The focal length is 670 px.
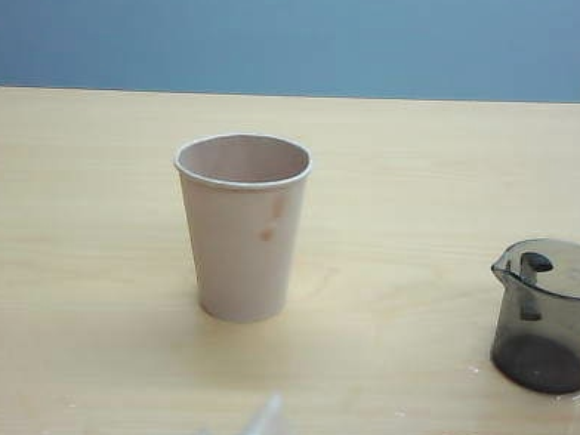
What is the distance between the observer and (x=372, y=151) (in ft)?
2.09

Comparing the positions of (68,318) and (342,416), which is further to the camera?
(68,318)

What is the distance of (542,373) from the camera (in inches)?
13.58

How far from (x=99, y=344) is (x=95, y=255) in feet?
0.32

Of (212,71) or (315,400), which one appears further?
(212,71)

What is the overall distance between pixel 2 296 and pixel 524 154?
1.561 ft

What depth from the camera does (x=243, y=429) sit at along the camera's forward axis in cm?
31.9

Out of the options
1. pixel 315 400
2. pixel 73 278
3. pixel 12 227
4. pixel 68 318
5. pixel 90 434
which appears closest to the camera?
pixel 90 434

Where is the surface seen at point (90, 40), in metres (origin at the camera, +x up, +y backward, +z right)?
(0.199, -0.751, -0.224)

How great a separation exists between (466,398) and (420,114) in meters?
0.45

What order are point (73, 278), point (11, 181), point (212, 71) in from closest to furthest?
point (73, 278) → point (11, 181) → point (212, 71)

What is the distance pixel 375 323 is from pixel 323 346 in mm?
39

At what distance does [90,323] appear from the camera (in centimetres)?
38.6

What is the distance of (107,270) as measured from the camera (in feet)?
1.43

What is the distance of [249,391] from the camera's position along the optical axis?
0.34 m

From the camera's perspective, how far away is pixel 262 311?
39.1cm

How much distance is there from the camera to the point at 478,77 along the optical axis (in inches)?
30.70

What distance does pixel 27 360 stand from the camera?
1.164 feet

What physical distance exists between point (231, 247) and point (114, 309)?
8.9 cm

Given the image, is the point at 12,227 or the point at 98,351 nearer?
the point at 98,351

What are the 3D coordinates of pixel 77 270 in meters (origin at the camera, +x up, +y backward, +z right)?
(-0.034, -0.433, -0.137)

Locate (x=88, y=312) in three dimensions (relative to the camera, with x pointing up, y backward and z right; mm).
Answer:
(-56, -393, -118)

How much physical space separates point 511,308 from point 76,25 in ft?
1.93
